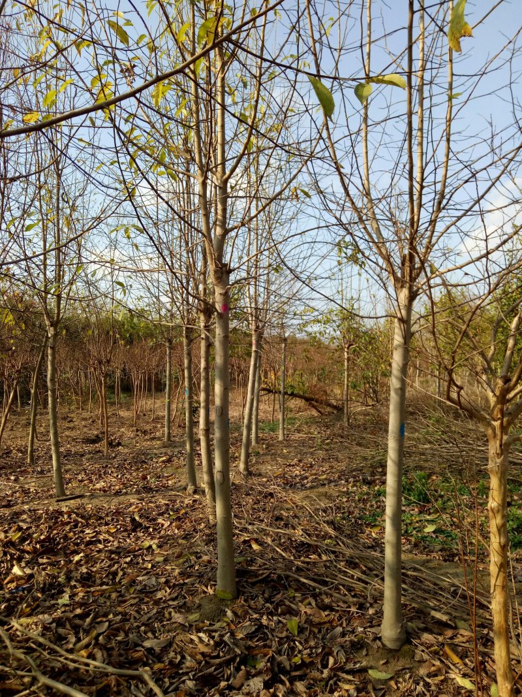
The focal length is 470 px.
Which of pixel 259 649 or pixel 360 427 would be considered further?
pixel 360 427

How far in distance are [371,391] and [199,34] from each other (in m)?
11.3

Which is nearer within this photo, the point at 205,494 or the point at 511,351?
the point at 511,351

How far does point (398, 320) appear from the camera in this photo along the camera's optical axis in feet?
8.33

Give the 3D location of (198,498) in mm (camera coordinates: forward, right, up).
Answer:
(5809, -767, -1839)

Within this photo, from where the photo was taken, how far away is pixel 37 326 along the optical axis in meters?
7.00

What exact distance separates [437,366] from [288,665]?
2004mm

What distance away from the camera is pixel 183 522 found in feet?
16.1

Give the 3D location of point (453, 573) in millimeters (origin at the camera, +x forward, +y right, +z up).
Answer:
(3924, 1603, -1871)

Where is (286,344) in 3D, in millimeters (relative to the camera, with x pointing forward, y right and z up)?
(10266, 561, 85)

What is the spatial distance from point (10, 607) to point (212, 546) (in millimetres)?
1582

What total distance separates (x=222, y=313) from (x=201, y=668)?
216 centimetres

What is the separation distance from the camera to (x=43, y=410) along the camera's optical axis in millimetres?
14602

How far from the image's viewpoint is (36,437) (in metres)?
10.6

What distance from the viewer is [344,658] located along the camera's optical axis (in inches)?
110

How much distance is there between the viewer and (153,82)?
1224 millimetres

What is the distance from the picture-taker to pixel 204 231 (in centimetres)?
354

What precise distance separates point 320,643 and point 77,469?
581 cm

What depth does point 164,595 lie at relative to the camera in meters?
3.45

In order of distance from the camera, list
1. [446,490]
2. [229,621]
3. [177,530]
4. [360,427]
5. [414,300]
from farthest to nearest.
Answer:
1. [360,427]
2. [446,490]
3. [177,530]
4. [229,621]
5. [414,300]

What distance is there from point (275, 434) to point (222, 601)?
756 cm

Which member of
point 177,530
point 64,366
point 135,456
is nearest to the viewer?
point 177,530
